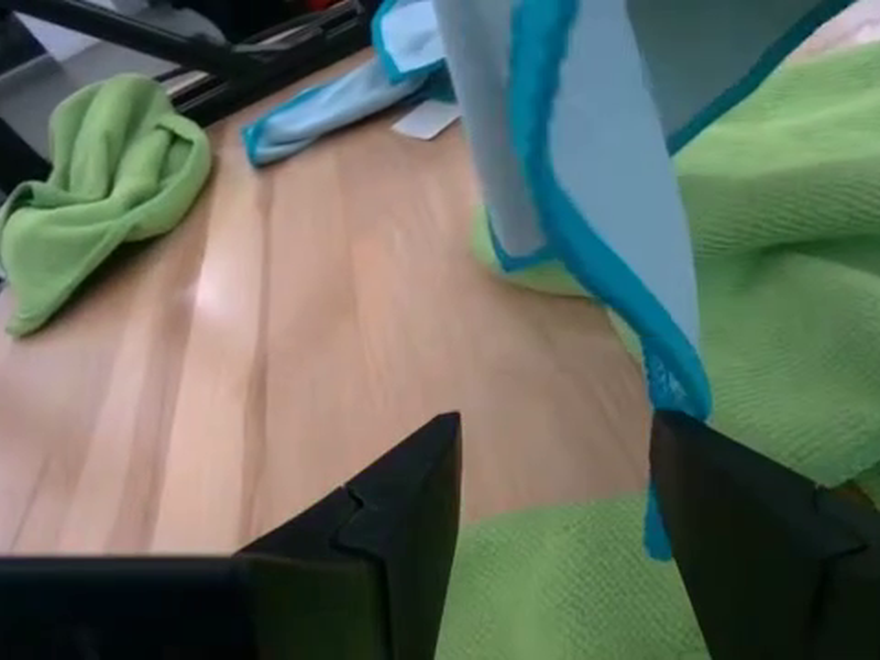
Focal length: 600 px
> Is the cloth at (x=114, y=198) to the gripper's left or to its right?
left
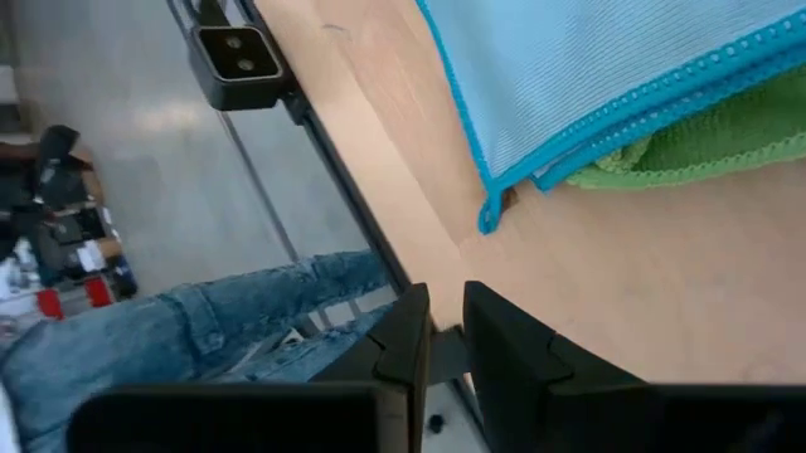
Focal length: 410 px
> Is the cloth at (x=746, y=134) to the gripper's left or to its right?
right
